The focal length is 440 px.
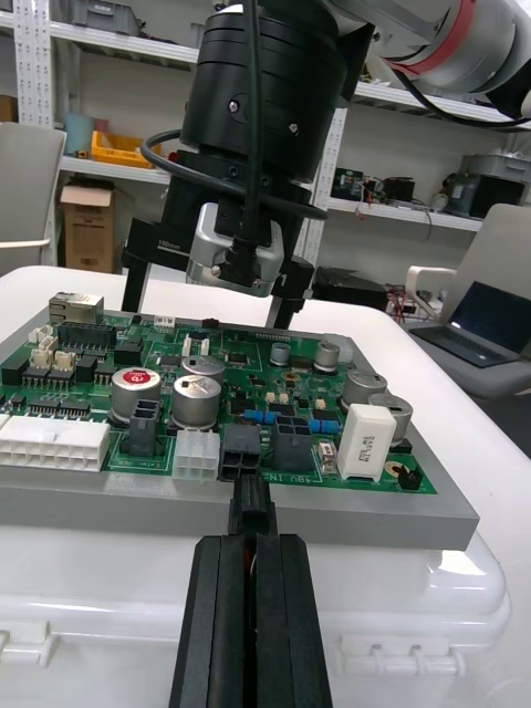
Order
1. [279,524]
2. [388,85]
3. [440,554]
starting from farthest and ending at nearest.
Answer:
[388,85] > [440,554] > [279,524]

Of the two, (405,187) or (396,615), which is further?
(405,187)

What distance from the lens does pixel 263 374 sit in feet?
0.730

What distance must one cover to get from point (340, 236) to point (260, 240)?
2.962m

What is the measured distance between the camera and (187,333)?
0.257m

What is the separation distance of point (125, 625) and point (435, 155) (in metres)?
3.350

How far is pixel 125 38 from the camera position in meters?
2.038

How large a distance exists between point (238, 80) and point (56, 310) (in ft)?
0.514

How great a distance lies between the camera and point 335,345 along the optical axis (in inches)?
9.34

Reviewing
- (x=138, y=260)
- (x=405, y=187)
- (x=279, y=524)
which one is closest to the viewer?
(x=279, y=524)

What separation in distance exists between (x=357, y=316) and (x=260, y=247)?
0.700m

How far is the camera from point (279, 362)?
0.232m

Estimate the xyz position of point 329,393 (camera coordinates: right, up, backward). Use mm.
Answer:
(33, -20, -215)

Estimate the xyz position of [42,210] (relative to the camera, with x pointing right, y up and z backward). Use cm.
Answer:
(-60.3, 39.1, -118.5)

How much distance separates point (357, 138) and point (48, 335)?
302.8 cm

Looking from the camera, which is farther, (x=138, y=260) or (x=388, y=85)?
(x=388, y=85)

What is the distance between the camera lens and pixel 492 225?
1.690 meters

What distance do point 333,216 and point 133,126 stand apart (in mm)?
1387

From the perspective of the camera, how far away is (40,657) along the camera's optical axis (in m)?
0.144

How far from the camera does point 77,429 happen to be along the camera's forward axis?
142 millimetres

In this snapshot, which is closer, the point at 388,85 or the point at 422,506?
the point at 422,506

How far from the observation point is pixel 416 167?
294.4 centimetres

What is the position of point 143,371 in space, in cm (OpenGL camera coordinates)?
(-4.7, -0.7, -17.1)
